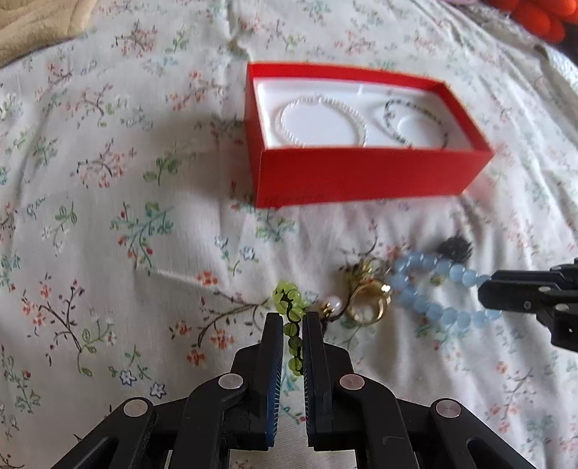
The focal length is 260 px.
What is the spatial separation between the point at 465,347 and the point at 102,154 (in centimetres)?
29.4

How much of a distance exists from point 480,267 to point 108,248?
26.0 cm

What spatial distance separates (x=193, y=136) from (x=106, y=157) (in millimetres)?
69

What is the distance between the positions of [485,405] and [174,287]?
0.214 metres

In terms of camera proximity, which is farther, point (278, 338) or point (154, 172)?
point (154, 172)

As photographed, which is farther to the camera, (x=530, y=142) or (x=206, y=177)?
(x=530, y=142)

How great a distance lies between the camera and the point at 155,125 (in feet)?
0.685

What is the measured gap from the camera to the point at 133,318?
0.486 feet

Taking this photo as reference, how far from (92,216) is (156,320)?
3.36 inches

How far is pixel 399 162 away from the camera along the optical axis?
17.4 centimetres

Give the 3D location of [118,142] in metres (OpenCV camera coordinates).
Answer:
(-0.132, -0.071, 0.198)

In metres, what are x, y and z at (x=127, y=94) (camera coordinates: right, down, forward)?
(-0.146, -0.126, 0.221)

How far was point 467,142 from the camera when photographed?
202 millimetres

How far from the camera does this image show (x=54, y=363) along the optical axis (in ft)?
0.416

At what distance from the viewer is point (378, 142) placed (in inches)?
7.66

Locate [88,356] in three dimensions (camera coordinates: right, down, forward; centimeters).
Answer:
(-11.5, 6.9, 13.3)

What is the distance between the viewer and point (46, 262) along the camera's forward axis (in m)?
0.153

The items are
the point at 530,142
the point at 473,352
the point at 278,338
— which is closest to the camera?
the point at 278,338

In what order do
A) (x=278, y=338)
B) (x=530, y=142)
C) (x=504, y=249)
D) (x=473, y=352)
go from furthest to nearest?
(x=530, y=142), (x=504, y=249), (x=473, y=352), (x=278, y=338)

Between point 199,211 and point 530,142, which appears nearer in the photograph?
point 199,211

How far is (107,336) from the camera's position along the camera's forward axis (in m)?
0.141

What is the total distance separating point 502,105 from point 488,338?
0.318 meters

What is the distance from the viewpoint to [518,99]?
31.9 centimetres
